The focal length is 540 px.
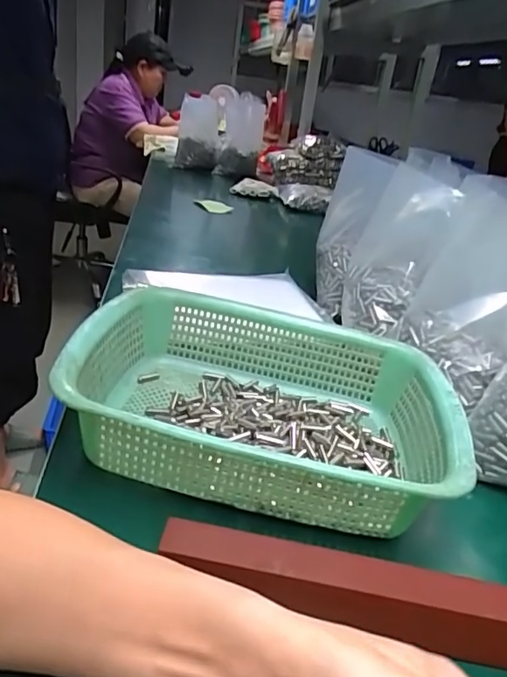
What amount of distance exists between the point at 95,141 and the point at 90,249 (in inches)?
23.80

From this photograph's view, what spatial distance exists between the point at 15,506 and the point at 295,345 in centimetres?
42.0

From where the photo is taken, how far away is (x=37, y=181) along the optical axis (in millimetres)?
956

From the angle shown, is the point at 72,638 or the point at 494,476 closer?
the point at 72,638

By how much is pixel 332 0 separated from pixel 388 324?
0.915 m

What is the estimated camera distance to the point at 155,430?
1.093 feet

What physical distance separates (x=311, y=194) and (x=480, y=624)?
1207mm

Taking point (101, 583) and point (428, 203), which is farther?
point (428, 203)

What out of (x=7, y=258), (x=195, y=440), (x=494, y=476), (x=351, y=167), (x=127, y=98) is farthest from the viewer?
(x=127, y=98)

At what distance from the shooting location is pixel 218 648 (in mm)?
218

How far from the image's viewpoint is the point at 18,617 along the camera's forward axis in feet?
0.809

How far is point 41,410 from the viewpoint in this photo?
125.0cm

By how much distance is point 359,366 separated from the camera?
52.6 centimetres

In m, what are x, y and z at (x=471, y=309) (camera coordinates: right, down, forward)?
(0.210, -0.028, 0.520)

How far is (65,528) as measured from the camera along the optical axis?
0.272 meters

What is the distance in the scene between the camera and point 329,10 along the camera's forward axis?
125.3 cm

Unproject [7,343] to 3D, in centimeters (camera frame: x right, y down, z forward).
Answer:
(-51.1, 1.0, 111.9)

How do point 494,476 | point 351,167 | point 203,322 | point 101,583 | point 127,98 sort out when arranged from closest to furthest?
point 101,583, point 494,476, point 203,322, point 351,167, point 127,98

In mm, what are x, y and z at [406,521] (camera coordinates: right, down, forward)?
(107, 127, 375)

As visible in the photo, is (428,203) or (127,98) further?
(127,98)

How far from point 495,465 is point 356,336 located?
16.5cm

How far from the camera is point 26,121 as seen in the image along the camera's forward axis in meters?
0.894

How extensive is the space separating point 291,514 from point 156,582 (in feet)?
0.494
